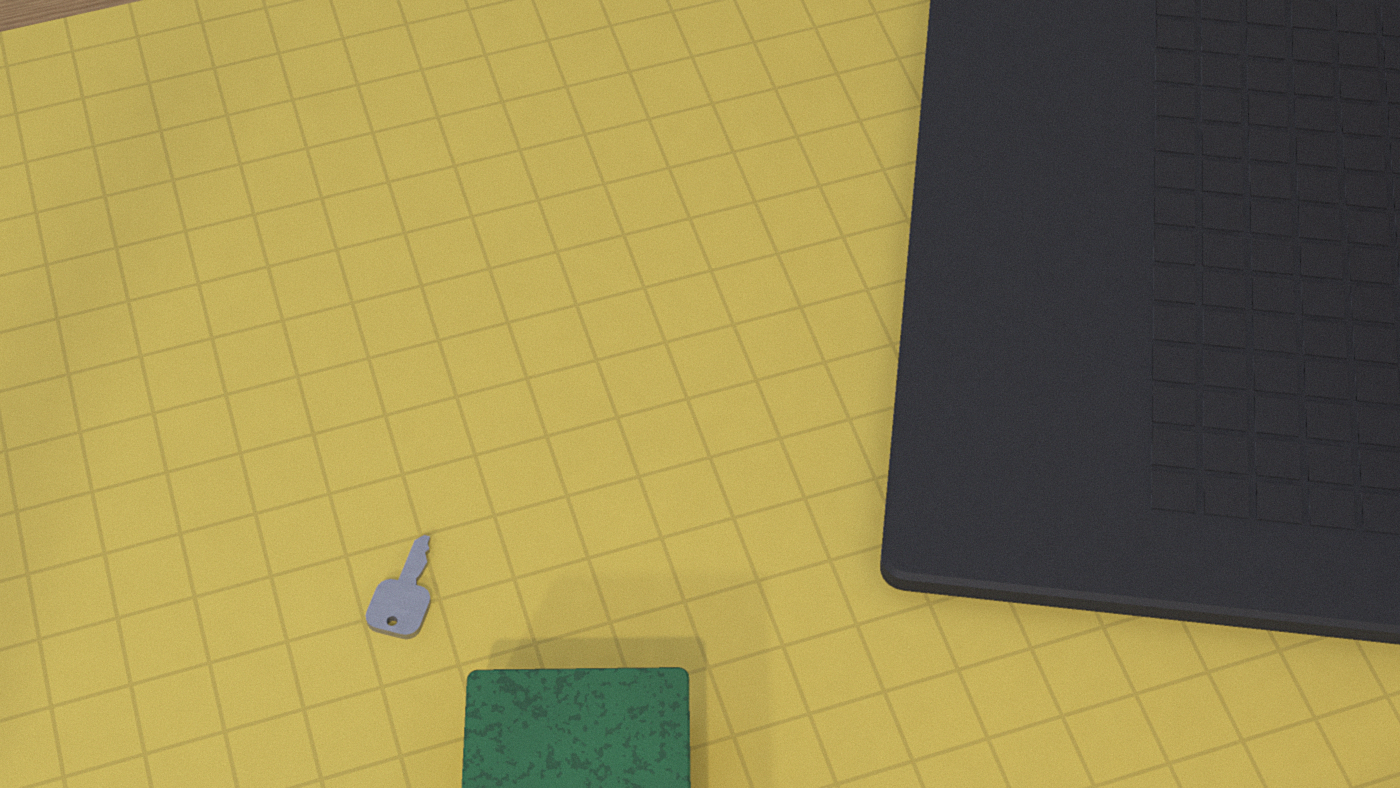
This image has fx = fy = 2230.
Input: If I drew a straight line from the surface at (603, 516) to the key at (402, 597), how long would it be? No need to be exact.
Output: 8 centimeters
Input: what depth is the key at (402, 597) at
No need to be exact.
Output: 80 centimeters
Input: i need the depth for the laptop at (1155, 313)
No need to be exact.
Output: 86 centimeters
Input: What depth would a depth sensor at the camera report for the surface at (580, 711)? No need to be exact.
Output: 74 centimeters
